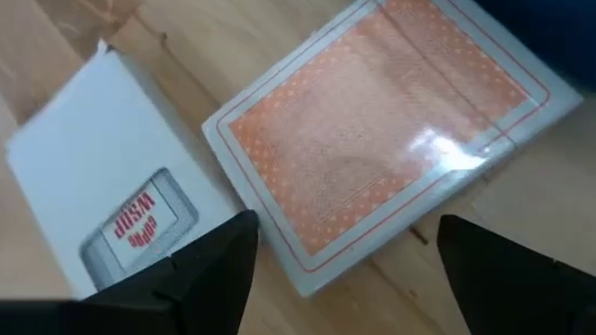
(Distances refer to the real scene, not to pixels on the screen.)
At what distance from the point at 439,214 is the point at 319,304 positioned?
4.4cm

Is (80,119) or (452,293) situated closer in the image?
(452,293)

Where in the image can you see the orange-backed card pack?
(388, 120)

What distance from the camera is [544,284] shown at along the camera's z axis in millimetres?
63

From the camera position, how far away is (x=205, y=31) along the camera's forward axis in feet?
0.458

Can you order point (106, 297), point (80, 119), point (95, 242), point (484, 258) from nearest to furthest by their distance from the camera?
1. point (106, 297)
2. point (484, 258)
3. point (95, 242)
4. point (80, 119)

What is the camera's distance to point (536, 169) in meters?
0.096

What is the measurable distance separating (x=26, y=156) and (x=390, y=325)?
0.430 feet

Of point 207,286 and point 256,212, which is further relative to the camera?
point 256,212

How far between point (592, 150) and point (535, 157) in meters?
0.014

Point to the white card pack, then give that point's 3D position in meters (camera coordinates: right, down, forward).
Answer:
[110, 204], at (-0.053, 0.010, 0.105)

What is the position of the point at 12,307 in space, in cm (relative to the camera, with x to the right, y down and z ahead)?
(-2.7, 1.3, 3.6)

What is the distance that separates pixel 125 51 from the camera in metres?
0.150

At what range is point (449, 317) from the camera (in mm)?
96

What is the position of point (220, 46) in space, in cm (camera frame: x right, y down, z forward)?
(-2.9, -4.5, 13.6)

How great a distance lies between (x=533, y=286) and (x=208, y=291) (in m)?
0.061

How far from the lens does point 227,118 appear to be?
0.120m

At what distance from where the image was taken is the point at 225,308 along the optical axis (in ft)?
0.262

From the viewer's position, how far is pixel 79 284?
0.338ft
